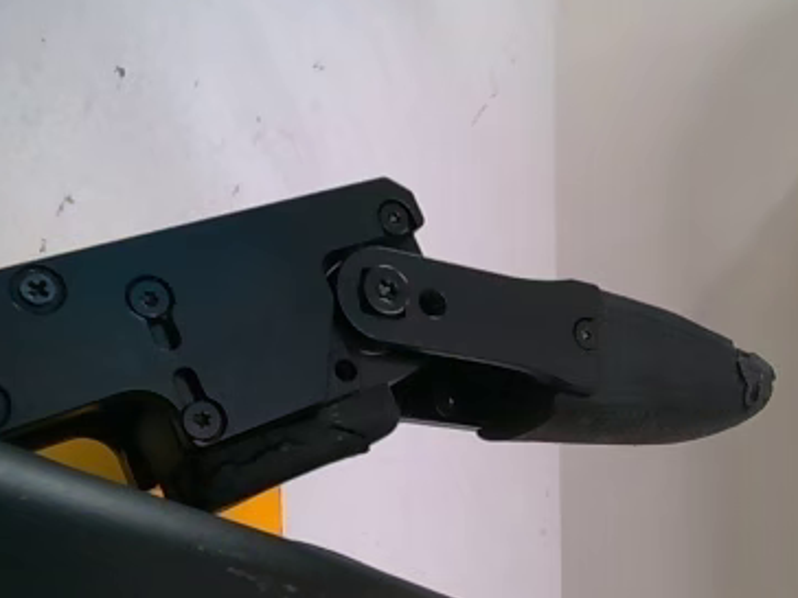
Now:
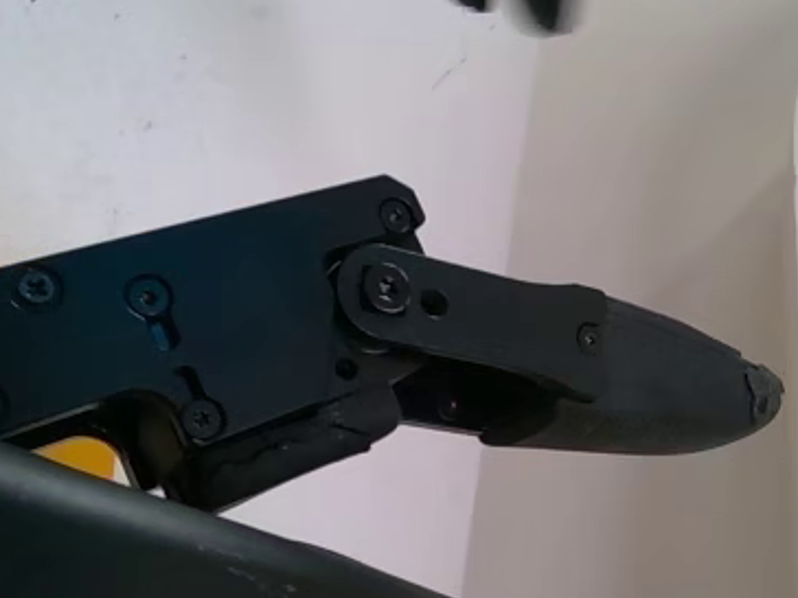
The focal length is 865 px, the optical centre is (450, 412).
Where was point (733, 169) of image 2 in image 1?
[762, 168]
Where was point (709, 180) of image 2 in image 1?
[739, 182]
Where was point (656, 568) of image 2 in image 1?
[747, 580]
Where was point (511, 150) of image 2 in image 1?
[544, 176]
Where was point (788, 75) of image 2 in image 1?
out of view
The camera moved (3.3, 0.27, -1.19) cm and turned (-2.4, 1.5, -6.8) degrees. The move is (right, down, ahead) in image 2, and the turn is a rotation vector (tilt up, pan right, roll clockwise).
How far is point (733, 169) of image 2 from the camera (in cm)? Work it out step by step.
In image 1: (762, 168)
Lens distortion: small
With the camera's turn undone = (762, 168) rotated by (2.4, -1.5, 6.8) degrees = (769, 169)
Shift in x = 769 − 733 = 36 px
Pixels from centre = 769 − 450 = 319 px
Depth = (focal length × move right − pixels from centre × move ahead) / shift = (865 × 3.3 − 319 × (-1.19)) / 36 = (2854.5 − (-379.61)) / 36 = 3234.11 / 36 = 89.8 cm
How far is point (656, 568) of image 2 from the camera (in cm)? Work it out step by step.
In image 1: (747, 580)
Lens distortion: small
With the camera's turn undone = (747, 580) rotated by (2.4, -1.5, 6.8) degrees = (700, 574)
Shift in x = 700 − 656 = 44 px
Pixels from centre = 700 − 450 = 250 px
Depth = (focal length × move right − pixels from centre × move ahead) / shift = (865 × 3.3 − 250 × (-1.19)) / 44 = (2854.5 − (-297.5)) / 44 = 3152 / 44 = 71.6 cm
